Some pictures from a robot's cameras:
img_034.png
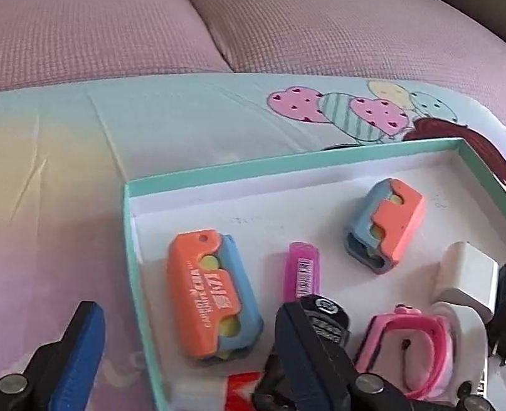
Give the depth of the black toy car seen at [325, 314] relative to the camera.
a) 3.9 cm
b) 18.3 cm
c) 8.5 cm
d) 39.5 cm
b)
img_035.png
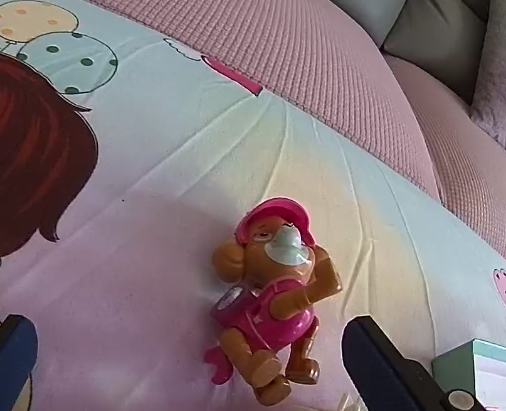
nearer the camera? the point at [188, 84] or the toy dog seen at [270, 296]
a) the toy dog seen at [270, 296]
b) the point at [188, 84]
a)
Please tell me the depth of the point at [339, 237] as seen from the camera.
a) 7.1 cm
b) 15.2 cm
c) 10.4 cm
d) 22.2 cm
d)
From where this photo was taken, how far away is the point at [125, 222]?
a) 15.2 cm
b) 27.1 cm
a)
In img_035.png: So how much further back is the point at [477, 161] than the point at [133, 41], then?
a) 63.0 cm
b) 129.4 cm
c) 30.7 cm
c)
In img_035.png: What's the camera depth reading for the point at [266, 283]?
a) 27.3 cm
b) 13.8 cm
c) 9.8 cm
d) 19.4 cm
b)
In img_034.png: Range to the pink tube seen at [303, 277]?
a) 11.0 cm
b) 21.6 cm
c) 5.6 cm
b)
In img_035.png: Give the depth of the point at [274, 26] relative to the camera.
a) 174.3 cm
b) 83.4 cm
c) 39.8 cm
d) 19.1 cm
c)
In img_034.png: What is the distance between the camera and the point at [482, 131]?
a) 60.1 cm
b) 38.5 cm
b)
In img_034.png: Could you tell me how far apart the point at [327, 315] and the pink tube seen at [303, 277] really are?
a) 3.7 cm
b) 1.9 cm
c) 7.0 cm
a)
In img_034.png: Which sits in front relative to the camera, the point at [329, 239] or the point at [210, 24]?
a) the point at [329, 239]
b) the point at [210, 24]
a)
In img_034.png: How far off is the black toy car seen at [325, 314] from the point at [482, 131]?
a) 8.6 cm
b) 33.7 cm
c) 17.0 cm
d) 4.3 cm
b)
